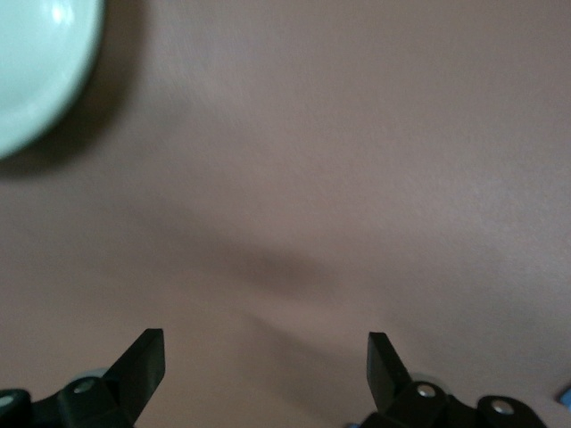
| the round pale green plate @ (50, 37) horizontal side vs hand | left |
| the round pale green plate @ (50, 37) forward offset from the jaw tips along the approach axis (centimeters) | 5 |
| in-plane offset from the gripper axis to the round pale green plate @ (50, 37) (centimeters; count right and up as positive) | -13, 16 |
